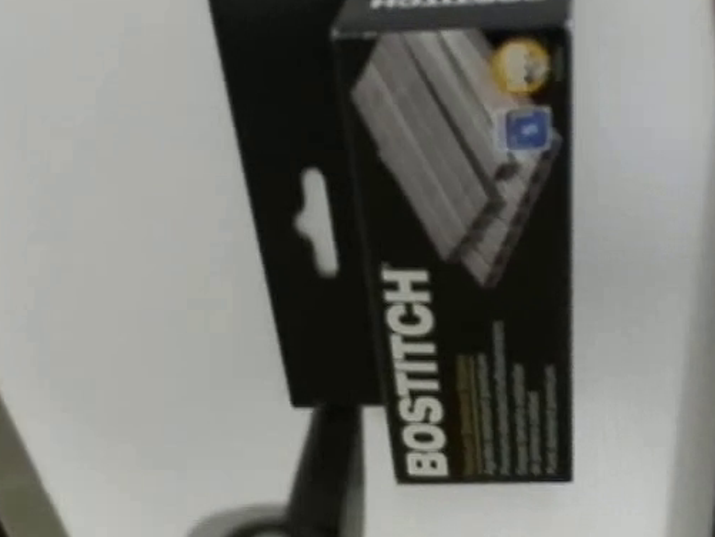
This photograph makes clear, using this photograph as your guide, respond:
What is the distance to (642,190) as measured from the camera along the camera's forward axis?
0.223 metres

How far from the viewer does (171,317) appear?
263mm

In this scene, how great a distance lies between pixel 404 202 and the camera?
0.183m

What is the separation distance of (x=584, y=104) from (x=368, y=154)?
2.31 inches

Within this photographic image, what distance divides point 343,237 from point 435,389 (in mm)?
51

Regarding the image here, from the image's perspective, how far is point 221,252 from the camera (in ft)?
0.820

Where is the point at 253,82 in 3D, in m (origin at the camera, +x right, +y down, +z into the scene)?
(-0.021, -0.039, 0.224)

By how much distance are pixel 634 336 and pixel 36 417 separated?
0.161 meters

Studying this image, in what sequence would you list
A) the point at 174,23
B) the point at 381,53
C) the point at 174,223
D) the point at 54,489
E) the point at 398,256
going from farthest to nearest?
the point at 54,489
the point at 174,223
the point at 174,23
the point at 398,256
the point at 381,53

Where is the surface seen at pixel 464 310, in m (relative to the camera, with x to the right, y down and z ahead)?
(0.020, 0.008, 0.193)

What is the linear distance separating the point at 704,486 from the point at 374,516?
9.0 cm

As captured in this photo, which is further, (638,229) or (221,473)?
(221,473)

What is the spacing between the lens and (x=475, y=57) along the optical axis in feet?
0.546

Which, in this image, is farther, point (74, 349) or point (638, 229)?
point (74, 349)

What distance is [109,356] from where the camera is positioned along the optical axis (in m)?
0.273

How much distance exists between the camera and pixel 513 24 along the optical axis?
0.537 ft

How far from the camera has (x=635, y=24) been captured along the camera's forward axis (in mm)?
204

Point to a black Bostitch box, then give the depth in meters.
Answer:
(465,236), 0.184 meters
